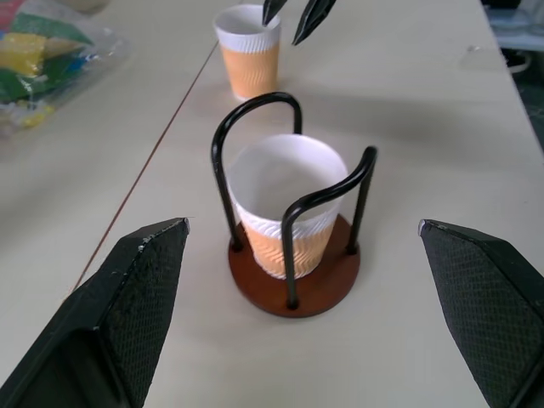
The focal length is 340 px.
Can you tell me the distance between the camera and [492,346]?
69 millimetres

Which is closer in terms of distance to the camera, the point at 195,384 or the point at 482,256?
the point at 482,256

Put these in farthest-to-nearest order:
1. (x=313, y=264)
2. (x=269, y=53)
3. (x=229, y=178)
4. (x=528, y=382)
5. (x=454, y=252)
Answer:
(x=269, y=53) → (x=313, y=264) → (x=229, y=178) → (x=454, y=252) → (x=528, y=382)

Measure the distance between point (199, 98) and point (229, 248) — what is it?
0.205 m

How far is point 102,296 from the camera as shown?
6.0cm

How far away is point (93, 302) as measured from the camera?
0.059 m

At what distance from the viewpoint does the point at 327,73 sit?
39.8cm

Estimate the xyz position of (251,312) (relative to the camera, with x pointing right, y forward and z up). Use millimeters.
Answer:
(-14, 231, -74)

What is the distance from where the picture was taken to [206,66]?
1.362ft

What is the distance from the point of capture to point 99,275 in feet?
0.212

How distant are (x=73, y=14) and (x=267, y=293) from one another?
1.359 ft

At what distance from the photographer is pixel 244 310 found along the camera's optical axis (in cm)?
23.1

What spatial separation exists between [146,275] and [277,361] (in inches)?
6.52

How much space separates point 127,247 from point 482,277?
7.7cm

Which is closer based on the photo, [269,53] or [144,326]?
[144,326]

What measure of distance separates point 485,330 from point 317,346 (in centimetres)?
15.9

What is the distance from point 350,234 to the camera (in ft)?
0.753

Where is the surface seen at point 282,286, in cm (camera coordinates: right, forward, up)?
(0.8, 23.2, -5.6)

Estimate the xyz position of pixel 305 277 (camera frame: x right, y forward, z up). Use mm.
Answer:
(24, 235, -50)

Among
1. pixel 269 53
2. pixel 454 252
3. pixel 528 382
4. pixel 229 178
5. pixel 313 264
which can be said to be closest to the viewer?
pixel 528 382

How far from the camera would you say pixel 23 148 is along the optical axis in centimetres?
33.6

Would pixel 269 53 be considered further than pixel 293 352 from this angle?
Yes

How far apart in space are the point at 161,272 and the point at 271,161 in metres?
0.138
